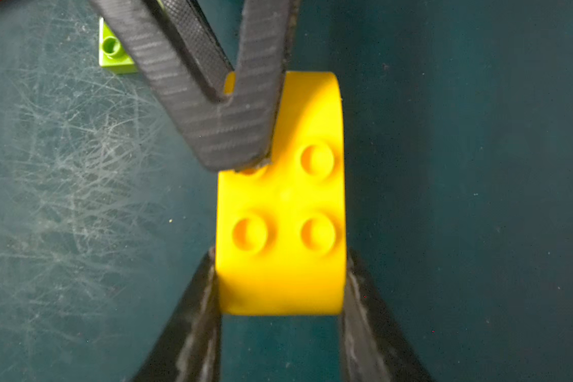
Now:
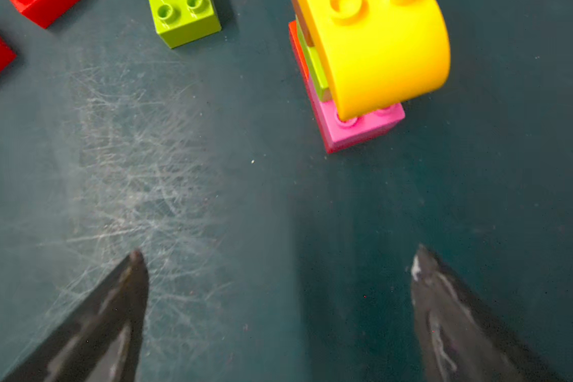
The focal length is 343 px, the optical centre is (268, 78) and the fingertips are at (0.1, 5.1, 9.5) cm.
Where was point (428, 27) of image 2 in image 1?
[328, 276]
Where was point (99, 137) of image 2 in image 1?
[19, 149]
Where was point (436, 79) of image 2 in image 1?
[330, 306]
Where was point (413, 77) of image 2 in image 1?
[306, 302]
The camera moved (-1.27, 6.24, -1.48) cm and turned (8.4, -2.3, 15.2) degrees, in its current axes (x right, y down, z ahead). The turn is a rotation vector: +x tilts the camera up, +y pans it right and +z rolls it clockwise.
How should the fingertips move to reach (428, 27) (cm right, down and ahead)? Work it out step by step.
In image 1: (328, 276)
Lens distortion: small
Corrected for the turn = (328, 276) rotated by (-8.4, 2.3, -15.2) degrees = (412, 324)
Parallax in y = 324 − 27 = 297 px
Pixels from centre = 324 − 78 = 246 px
Depth = (focal length × move down − pixels from centre × move ahead) / parallax = (343 × 6.24 − 246 × (-1.48)) / 297 = (2140.32 − (-364.08)) / 297 = 2504.4 / 297 = 8.4 cm
Right of the camera = (x − centre x) × depth / focal length = (428 − 268) × 8.4 / 343 = 3.9 cm
Down from the camera = (y − centre y) × depth / focal length = (27 − 78) × 8.4 / 343 = -1.2 cm
From the fingertips = (right, down, depth) − fingertips = (3.9, -1.2, 8.4) − (0.1, 5.1, 9.5) = (3.8, -6.3, -1.1) cm
Would the fingertips close on that exact spot? no
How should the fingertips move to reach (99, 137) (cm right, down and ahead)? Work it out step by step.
In image 1: (19, 149)
Lens distortion: small
Corrected for the turn = (19, 149) rotated by (-8.4, 2.3, -15.2) degrees = (61, 264)
Parallax in y = 264 − 137 = 127 px
Pixels from centre = 264 − 78 = 186 px
Depth = (focal length × move down − pixels from centre × move ahead) / parallax = (343 × 6.24 − 186 × (-1.48)) / 127 = (2140.32 − (-275.28)) / 127 = 2415.6 / 127 = 19.0 cm
Right of the camera ≈ -9.5 cm
Down from the camera ≈ 3.0 cm
From the fingertips = (right, down, depth) − fingertips = (-9.5, 3.0, 19.0) − (0.1, 5.1, 9.5) = (-9.6, -2.1, 9.5) cm
Would the fingertips close on that exact spot? no
